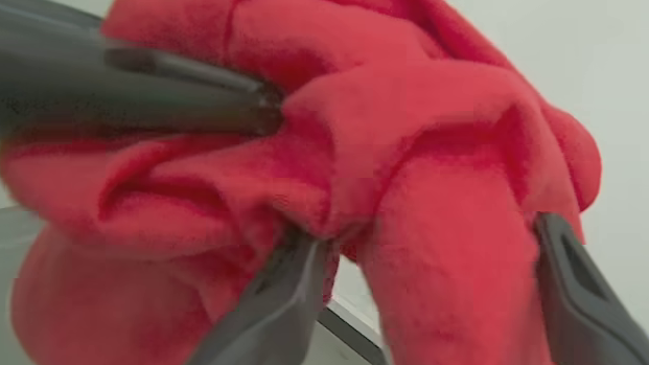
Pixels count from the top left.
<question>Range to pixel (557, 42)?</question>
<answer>46.4 cm</answer>
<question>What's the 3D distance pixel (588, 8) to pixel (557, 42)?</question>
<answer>4.1 cm</answer>
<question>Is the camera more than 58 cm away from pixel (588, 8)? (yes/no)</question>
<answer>no</answer>
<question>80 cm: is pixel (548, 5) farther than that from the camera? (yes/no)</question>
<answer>no</answer>
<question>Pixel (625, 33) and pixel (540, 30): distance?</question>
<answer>8.2 cm</answer>
